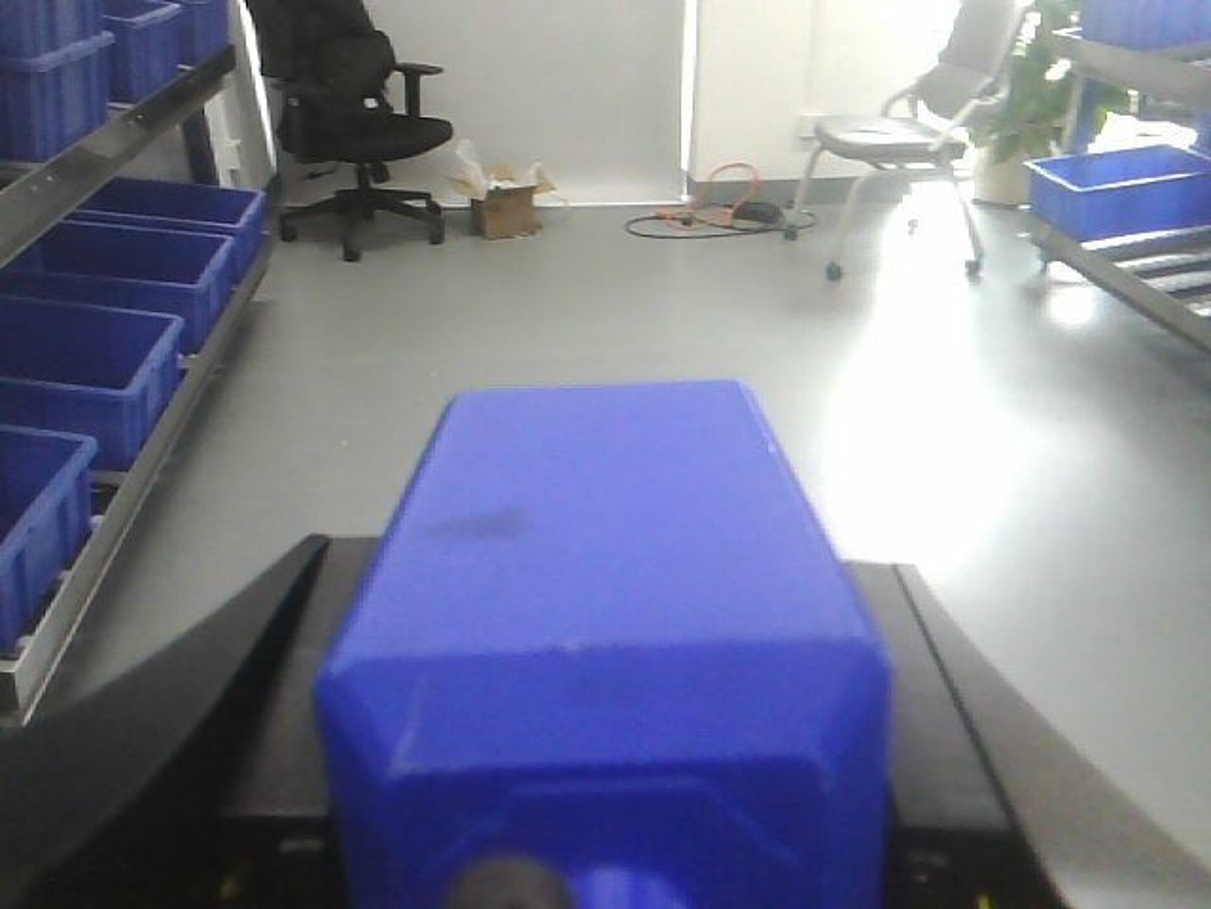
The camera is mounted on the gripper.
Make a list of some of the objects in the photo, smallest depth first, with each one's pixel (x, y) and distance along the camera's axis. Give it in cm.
metal shelf rack: [38, 197]; 143.4 cm
blue plastic bin: [57, 97]; 150.4 cm
blue plastic bin: [103, 374]; 189.6 cm
blue plastic bin: [146, 46]; 194.3 cm
blue plastic bin: [184, 275]; 229.9 cm
metal shelf rack: [1166, 277]; 250.1 cm
blue plastic bin: [239, 214]; 262.8 cm
gray chair: [916, 135]; 301.9 cm
black office chair: [330, 65]; 316.9 cm
cardboard box: [506, 209]; 346.7 cm
orange cable: [687, 216]; 366.5 cm

